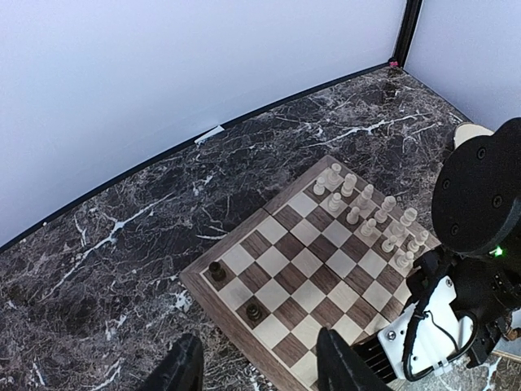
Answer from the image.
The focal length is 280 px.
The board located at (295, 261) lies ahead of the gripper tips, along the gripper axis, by 8.3 in.
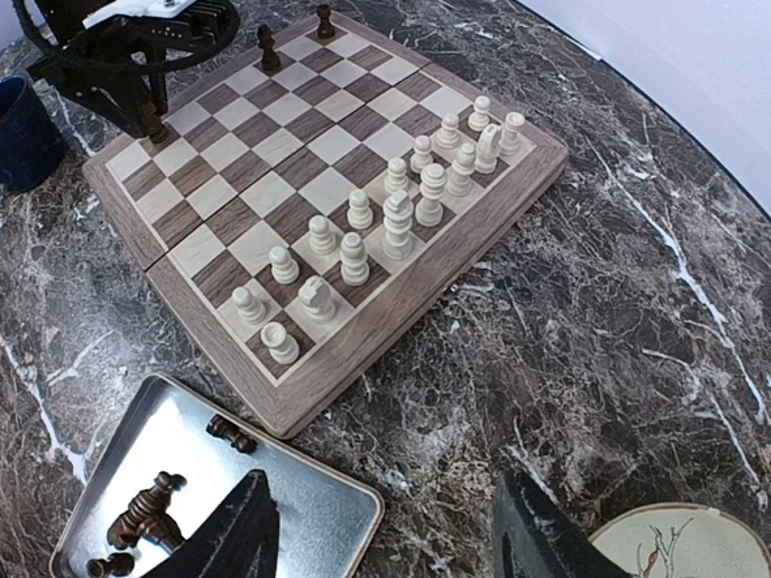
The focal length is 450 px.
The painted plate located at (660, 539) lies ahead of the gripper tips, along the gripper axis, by 1.9 in.
